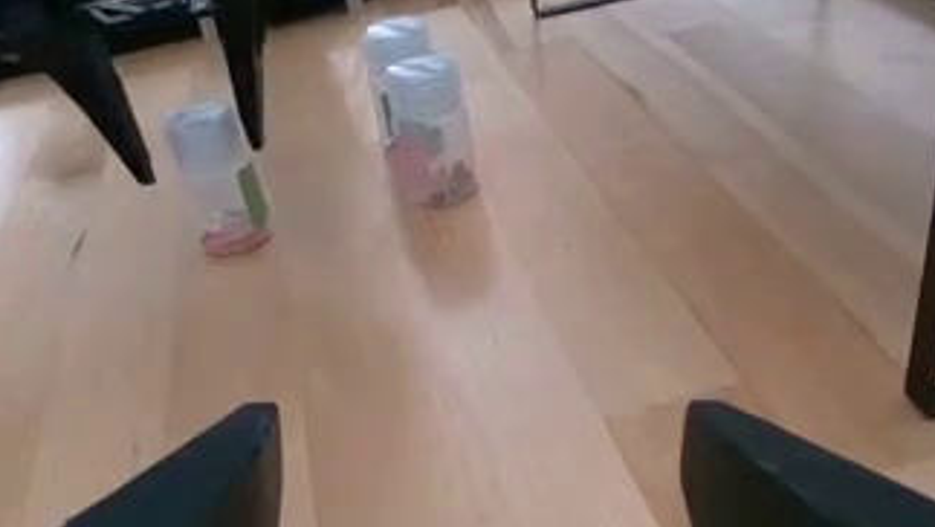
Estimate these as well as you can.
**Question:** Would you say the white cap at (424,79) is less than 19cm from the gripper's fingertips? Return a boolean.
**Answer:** false

